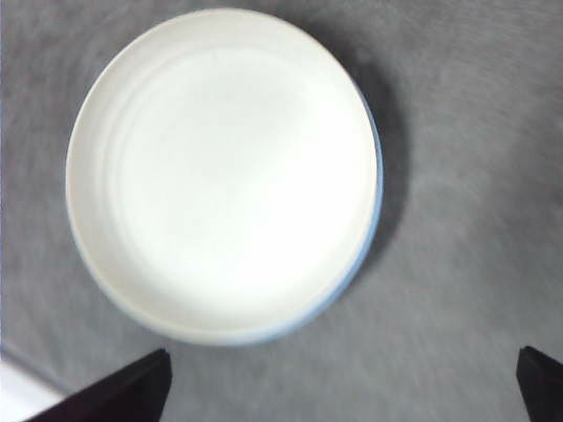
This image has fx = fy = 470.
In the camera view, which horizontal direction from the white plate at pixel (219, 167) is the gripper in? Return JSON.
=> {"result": "right"}
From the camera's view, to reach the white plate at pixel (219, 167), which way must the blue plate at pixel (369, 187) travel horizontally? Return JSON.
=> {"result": "left"}
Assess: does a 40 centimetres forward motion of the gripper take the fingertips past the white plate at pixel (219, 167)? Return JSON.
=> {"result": true}
